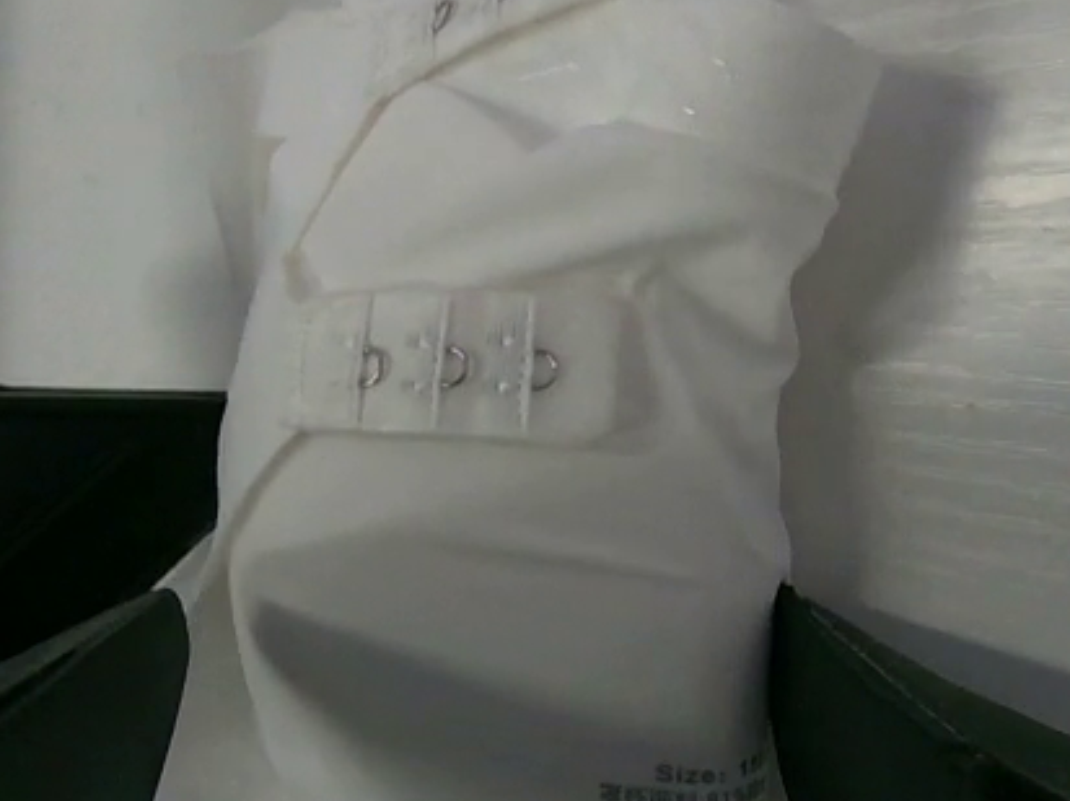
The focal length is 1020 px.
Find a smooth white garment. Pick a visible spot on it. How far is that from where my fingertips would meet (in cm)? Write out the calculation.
Where the fingertips would meet: pixel (472, 619), depth: about 14.9 cm
Smooth white garment: pixel (496, 568), depth: about 12.6 cm
Forward = object depth - fingertip depth = 12.6 - 14.9 = -2.3 cm
Right of the fingertips: about 0.4 cm
Down from the fingertips: about -0.9 cm
Total distance = sqrt(forward^2 + right^2 + down^2) = sqrt((-2.3)^2 + 0.4^2 + (-0.9)^2) = 2.5 cm
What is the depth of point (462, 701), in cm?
13.1
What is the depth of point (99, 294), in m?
0.309
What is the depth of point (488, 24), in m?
0.135
